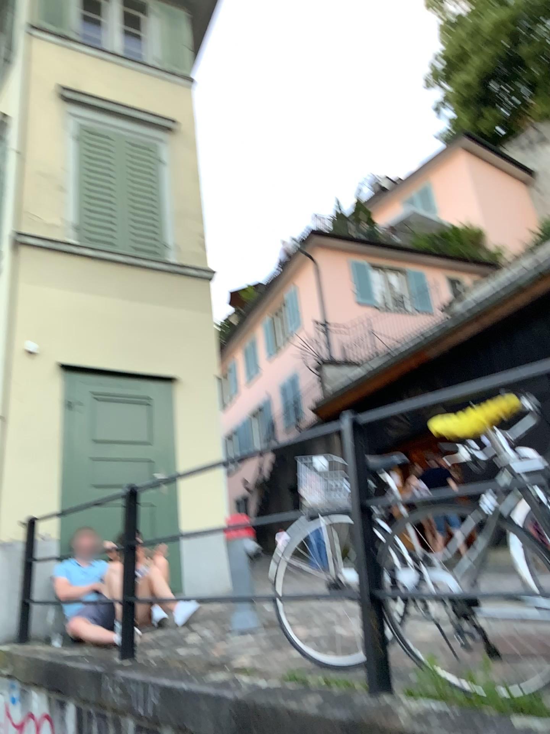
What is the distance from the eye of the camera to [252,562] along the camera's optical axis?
13.2 ft

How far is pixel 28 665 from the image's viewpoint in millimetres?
3770

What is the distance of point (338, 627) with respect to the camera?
3680 mm

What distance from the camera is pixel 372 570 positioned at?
2793mm

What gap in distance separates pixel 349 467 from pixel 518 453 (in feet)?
3.70

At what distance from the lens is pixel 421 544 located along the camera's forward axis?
253 cm

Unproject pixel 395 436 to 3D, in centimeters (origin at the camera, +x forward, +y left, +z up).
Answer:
(221, -44, -28)

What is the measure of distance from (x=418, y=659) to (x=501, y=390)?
99cm

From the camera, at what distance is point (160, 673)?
2775 mm

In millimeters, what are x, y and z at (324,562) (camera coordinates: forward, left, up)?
(2971, -243, -986)

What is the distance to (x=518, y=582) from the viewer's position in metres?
2.62

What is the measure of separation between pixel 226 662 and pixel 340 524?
50.7 inches

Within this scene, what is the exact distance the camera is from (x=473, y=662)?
2.66 m

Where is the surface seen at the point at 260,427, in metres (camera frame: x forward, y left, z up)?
(2.74, 0.06, -0.30)

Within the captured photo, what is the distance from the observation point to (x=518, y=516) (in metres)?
1.89
